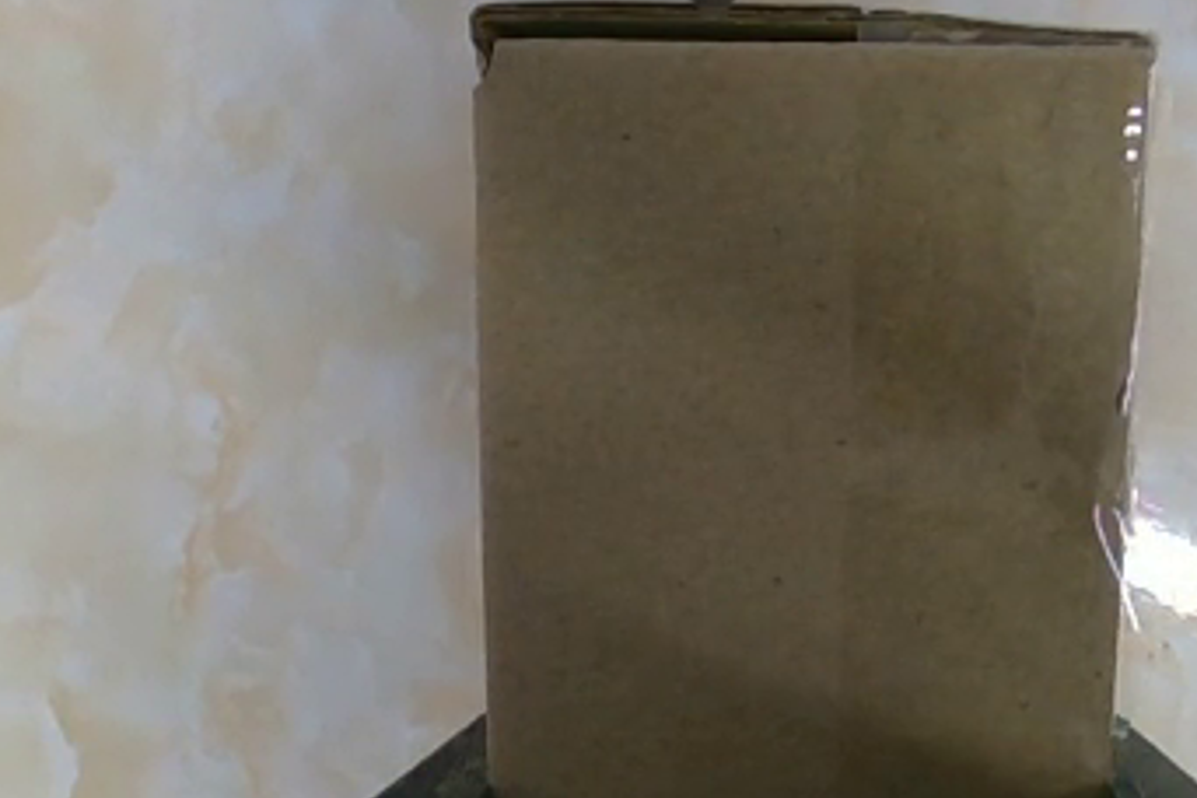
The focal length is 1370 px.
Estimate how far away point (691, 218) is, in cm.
10.1
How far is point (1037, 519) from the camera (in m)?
0.106
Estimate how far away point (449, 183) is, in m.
0.191
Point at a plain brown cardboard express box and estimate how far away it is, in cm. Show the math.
Position in the image: (813, 250)
Opposite edges: (491, 694), (1111, 694)
Apparent span = 1111 − 491 = 620 px
Physical span ≈ 4.9 cm
Distance from the camera = focal length × physical span / apparent span = 1370 × 4.9 / 620 = 10.8 cm
